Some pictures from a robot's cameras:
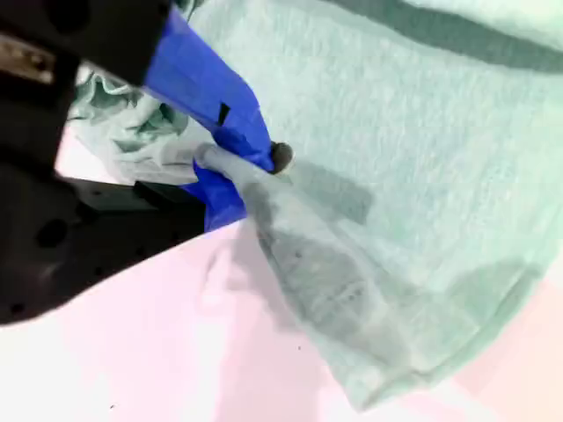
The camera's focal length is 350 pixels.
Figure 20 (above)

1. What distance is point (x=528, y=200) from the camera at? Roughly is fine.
11 centimetres
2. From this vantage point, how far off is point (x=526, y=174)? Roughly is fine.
12 centimetres
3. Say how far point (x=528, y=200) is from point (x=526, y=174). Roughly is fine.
1 centimetre
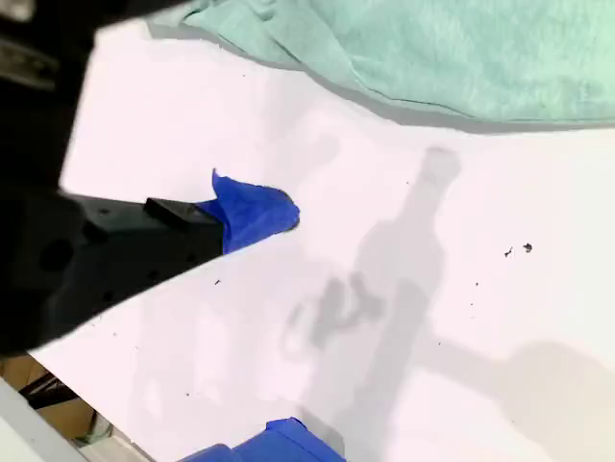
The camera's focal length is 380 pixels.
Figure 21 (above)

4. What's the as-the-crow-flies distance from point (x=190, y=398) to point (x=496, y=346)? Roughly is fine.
21 centimetres
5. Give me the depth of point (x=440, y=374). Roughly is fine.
18 centimetres
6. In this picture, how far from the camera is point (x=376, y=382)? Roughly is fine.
19 centimetres
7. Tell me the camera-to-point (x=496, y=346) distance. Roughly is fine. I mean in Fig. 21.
16 centimetres
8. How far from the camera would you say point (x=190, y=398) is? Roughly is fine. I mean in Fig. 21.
26 centimetres
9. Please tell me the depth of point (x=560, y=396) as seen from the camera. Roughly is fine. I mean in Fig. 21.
15 centimetres
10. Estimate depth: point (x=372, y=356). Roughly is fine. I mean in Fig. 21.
19 centimetres
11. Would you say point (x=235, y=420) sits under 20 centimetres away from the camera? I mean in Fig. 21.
no
